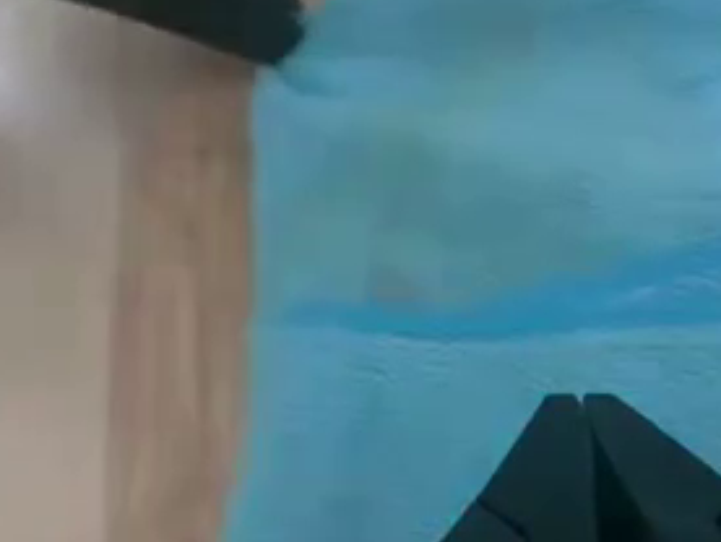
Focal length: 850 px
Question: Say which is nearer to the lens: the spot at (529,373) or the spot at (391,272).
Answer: The closer one is the spot at (529,373).

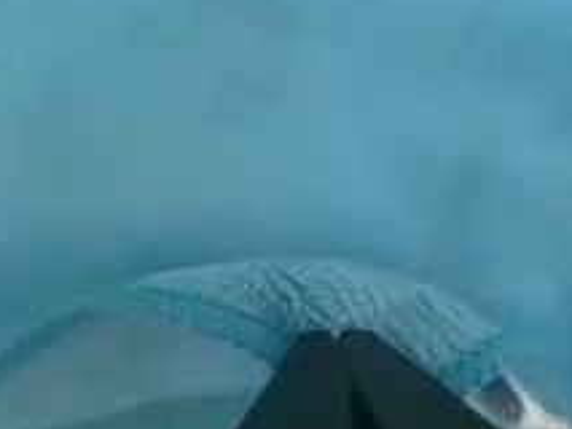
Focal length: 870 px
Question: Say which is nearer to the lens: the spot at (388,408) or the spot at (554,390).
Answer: The closer one is the spot at (388,408).

